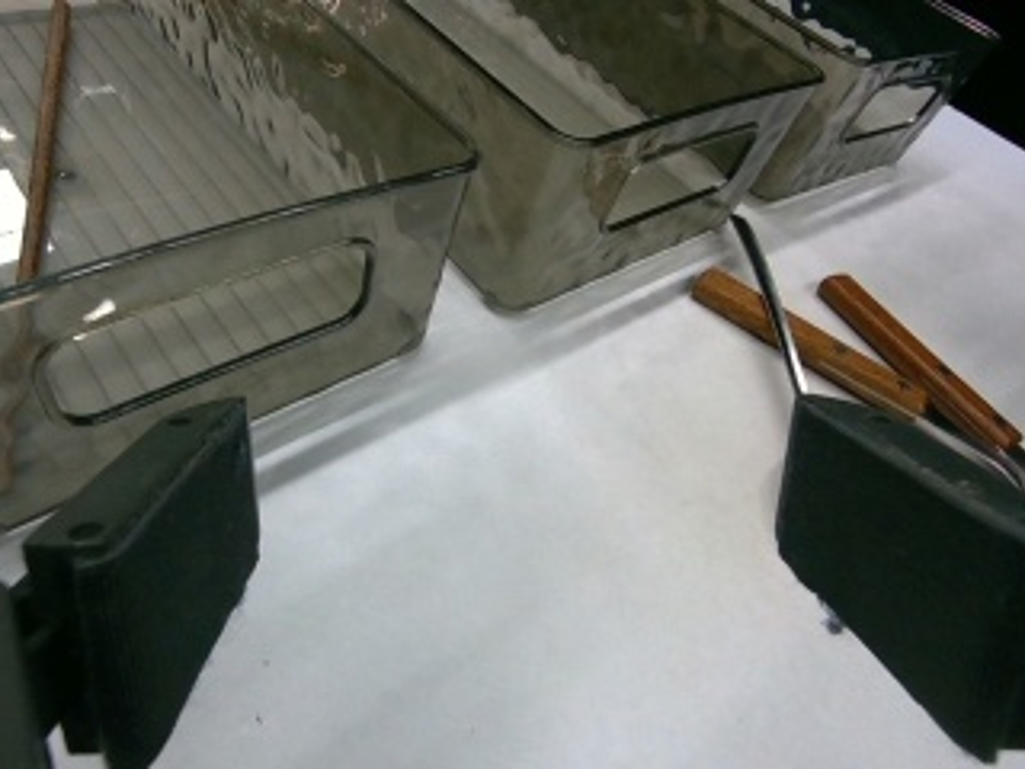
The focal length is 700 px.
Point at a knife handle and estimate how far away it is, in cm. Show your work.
Pixel: (904, 354)
Edges: (825, 279), (1006, 446)
Apparent span = √((1006 - 825)² + (446 - 279)²) = 246 px
Physical span ≈ 9.6 cm
Distance = focal length × physical span / apparent span = 700 × 9.6 / 246 = 27.3 cm
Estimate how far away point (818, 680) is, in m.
0.197
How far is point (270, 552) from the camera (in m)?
0.186
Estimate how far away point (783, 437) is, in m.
0.255
